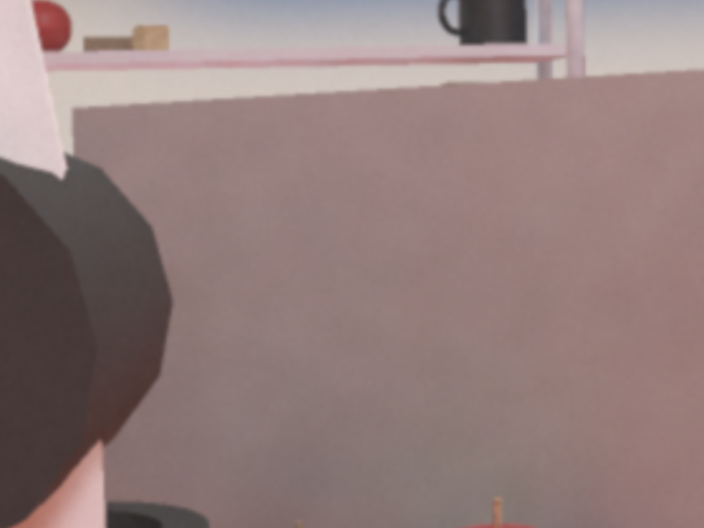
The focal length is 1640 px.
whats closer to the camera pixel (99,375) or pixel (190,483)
pixel (99,375)
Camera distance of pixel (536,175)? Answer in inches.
23.0
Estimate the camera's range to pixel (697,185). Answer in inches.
20.9
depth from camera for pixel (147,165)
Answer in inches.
30.0
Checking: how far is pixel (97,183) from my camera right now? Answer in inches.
12.8
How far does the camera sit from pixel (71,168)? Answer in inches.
12.5
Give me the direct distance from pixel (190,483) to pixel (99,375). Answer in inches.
19.3
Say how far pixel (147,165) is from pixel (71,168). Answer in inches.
17.6
